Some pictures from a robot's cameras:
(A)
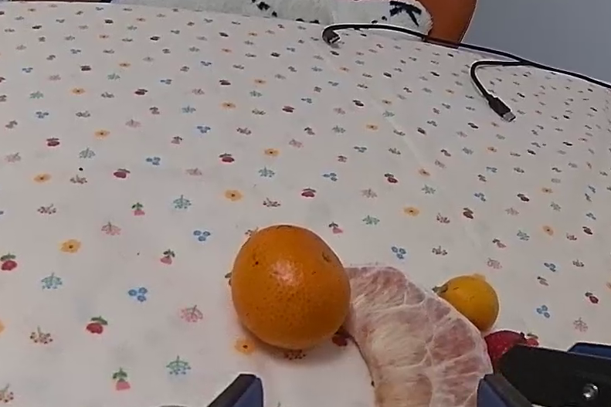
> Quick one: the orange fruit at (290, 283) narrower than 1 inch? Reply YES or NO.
NO
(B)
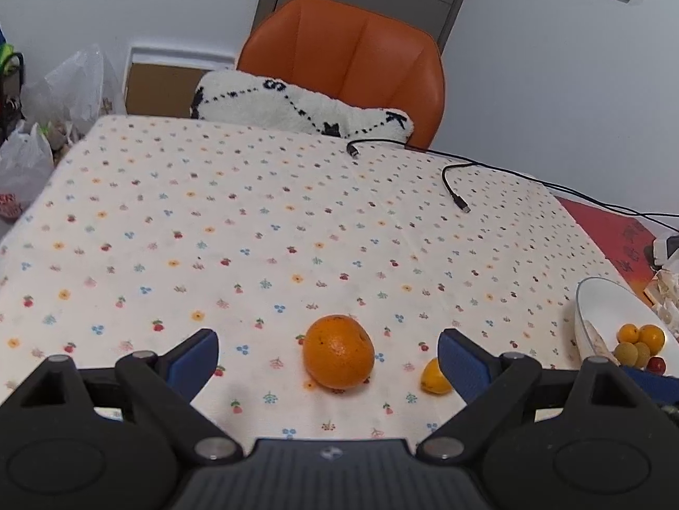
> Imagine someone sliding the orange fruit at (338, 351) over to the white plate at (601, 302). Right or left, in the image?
right
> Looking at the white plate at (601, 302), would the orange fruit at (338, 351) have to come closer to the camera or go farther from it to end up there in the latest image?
farther
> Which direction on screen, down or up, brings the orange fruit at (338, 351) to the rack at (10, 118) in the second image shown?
up
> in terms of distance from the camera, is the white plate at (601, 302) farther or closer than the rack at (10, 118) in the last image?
closer
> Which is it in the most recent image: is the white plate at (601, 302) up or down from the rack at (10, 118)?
down
